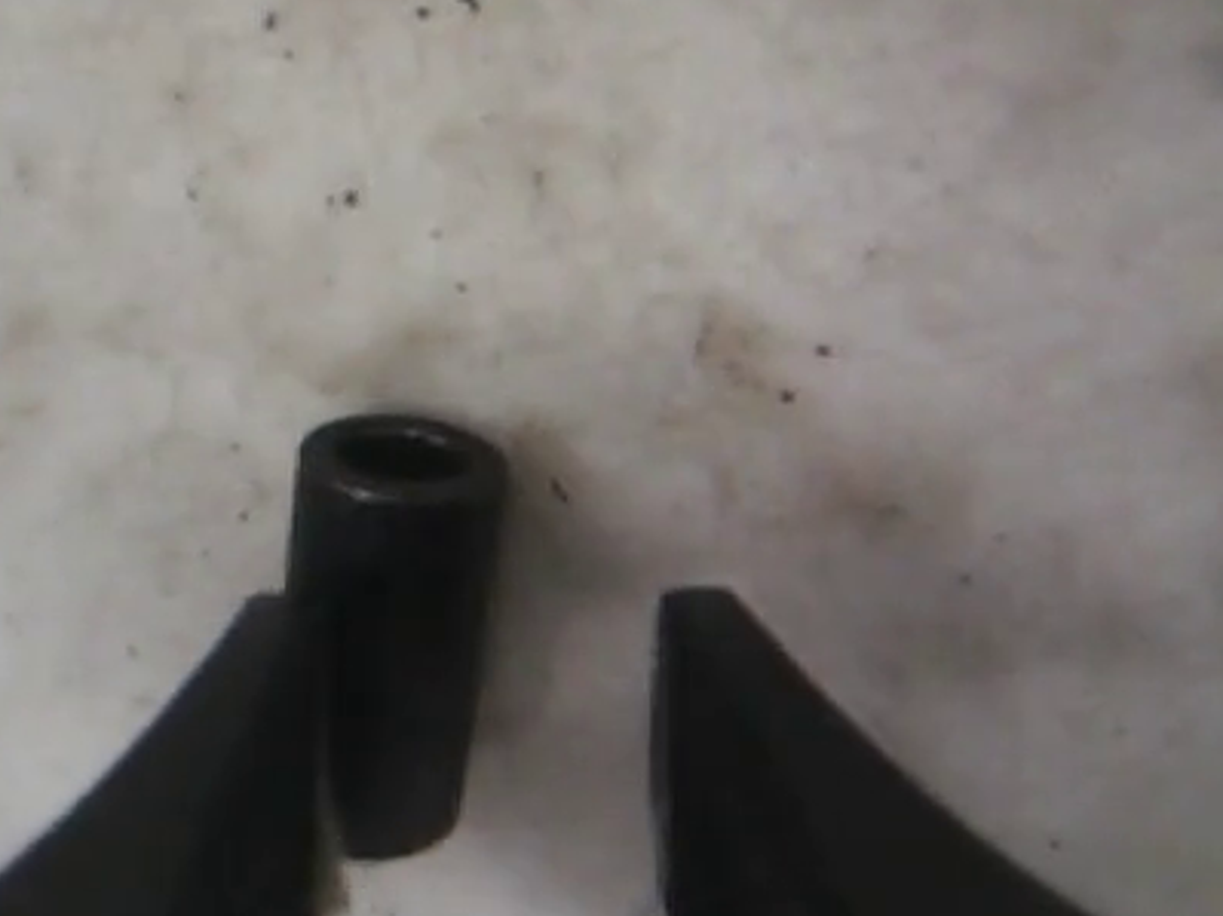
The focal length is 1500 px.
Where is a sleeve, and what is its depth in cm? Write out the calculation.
Position in the image: (396, 629)
Endpoints: (356, 859), (410, 415)
Size in the image = √((410 − 356)² + (859 − 415)²) = 447 px
Physical size ≈ 3.7 cm
Depth = focal length × physical size ÷ size in the image = 1500 × 3.7 ÷ 447 = 12.4 cm
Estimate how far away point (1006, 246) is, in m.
0.120
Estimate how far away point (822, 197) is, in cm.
12.1
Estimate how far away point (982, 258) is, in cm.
12.0
